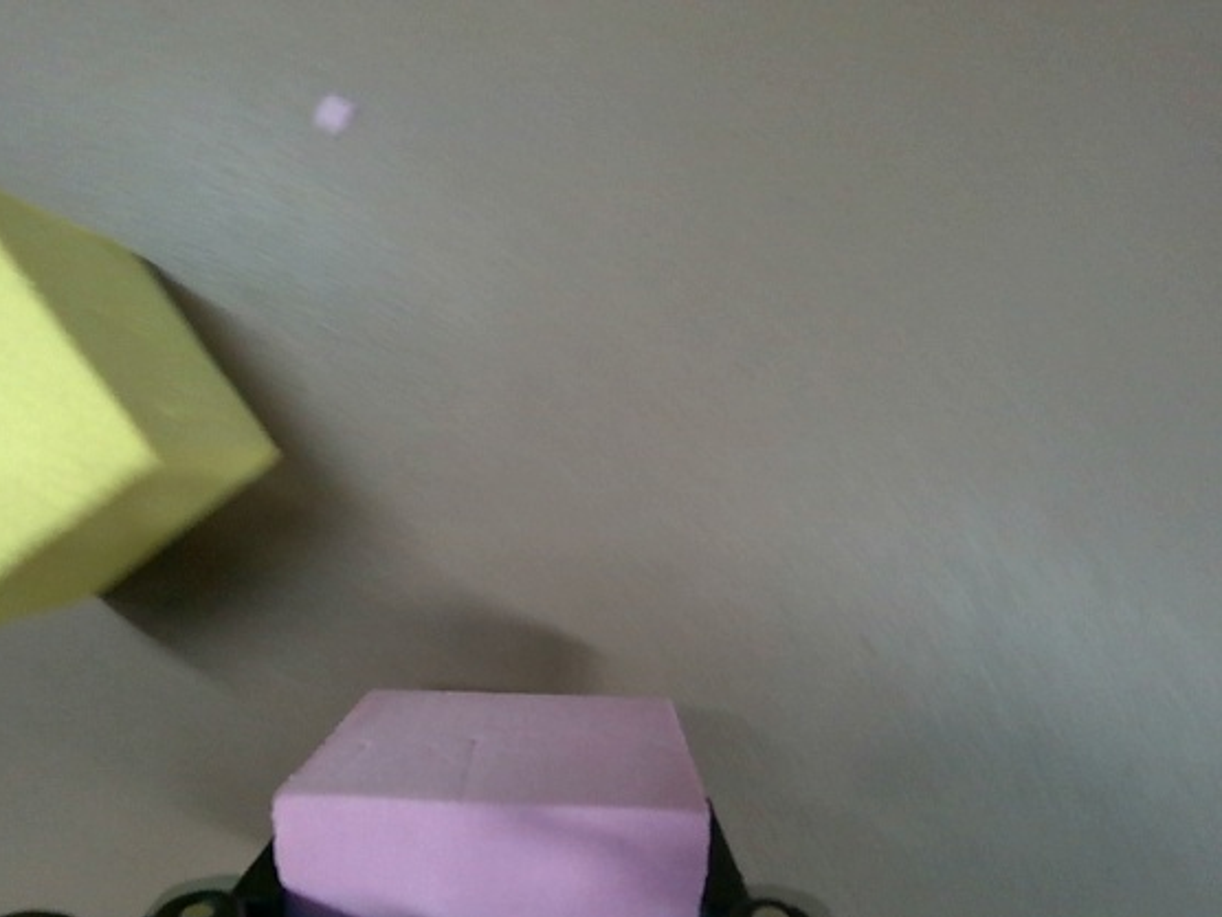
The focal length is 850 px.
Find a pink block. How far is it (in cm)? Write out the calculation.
Pixel: (493, 856)
Edges: (282, 874), (704, 874)
Size in pixels = 704 - 282 = 422 px
Actual size ≈ 6.0 cm
Depth = focal length * actual size / size in pixels = 850 * 6.0 / 422 = 12.1 cm
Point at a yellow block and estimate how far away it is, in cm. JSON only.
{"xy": [49, 423], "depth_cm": 14.0}
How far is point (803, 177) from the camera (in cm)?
19.3
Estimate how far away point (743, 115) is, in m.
0.192
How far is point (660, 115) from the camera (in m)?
0.193
